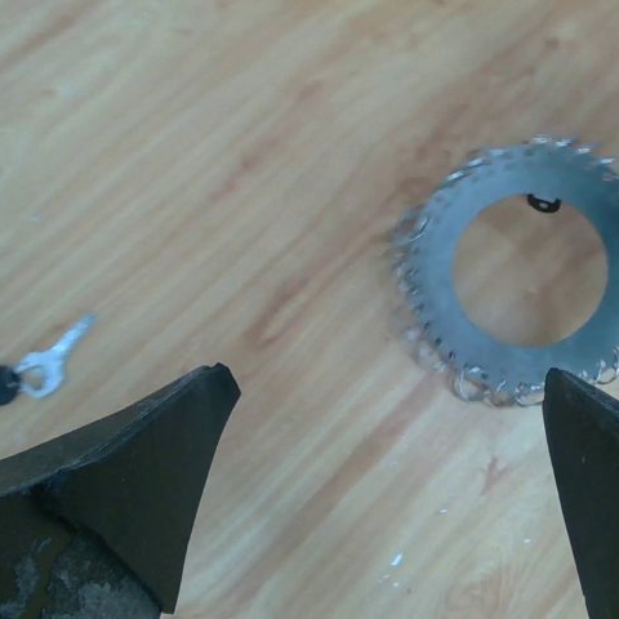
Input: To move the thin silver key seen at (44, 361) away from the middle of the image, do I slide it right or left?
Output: left
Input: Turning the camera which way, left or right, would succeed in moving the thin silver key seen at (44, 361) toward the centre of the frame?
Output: left
